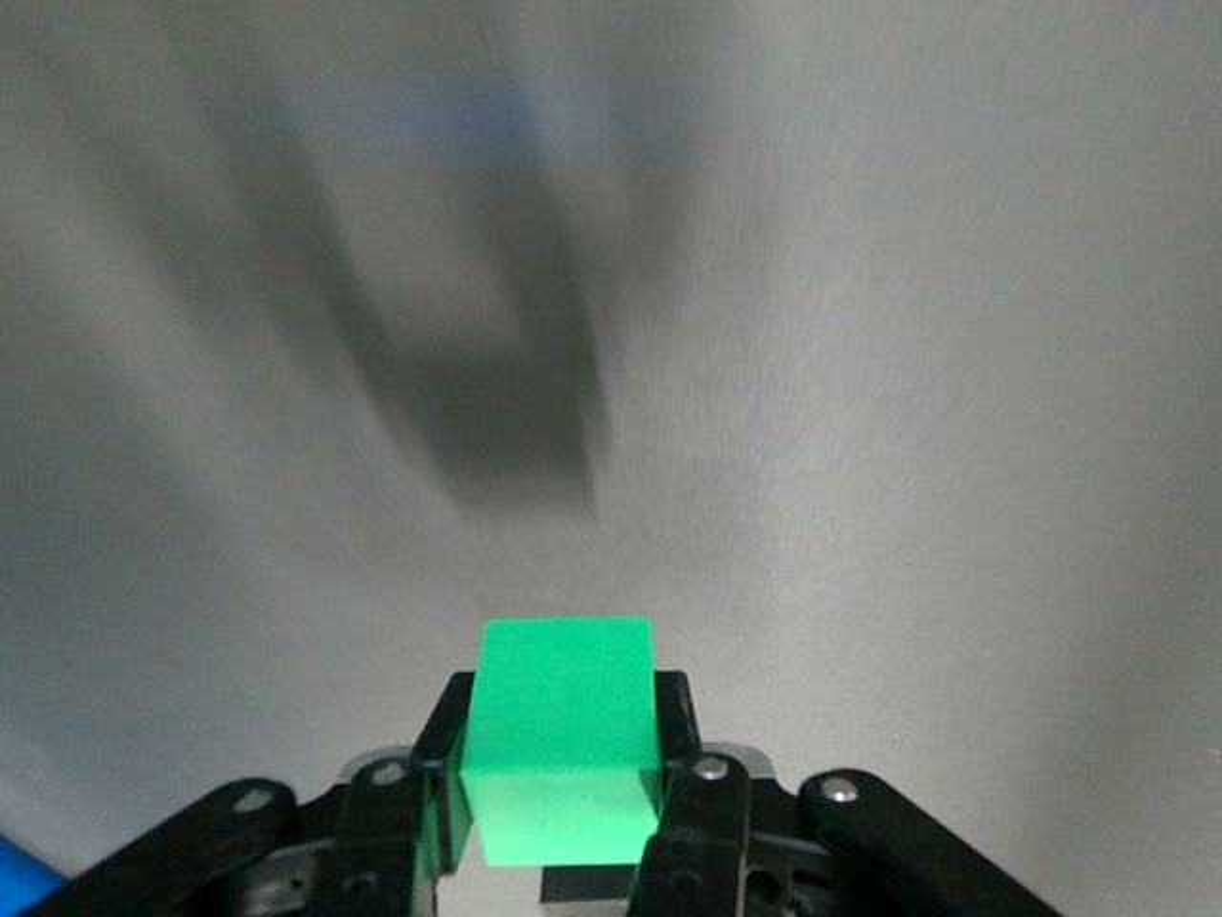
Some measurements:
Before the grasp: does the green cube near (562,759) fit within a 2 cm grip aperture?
Nope
